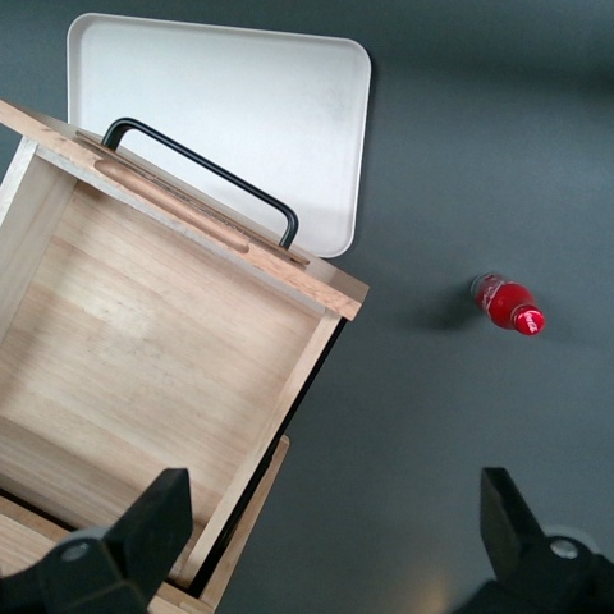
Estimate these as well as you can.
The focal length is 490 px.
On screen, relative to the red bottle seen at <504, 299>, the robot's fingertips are lower.
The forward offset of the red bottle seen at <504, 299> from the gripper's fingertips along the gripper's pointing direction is 35.8 cm.
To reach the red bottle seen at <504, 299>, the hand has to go right.
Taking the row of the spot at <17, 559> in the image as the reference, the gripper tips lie above it.
